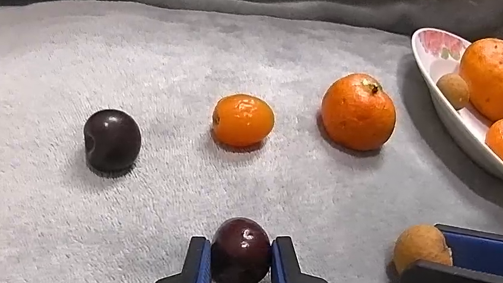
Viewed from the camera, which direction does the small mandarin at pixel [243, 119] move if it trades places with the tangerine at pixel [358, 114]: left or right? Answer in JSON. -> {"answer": "right"}
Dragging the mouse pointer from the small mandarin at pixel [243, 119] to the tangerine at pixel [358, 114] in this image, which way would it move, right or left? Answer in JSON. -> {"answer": "right"}
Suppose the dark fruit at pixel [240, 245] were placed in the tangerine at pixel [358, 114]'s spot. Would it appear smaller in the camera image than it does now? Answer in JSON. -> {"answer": "yes"}
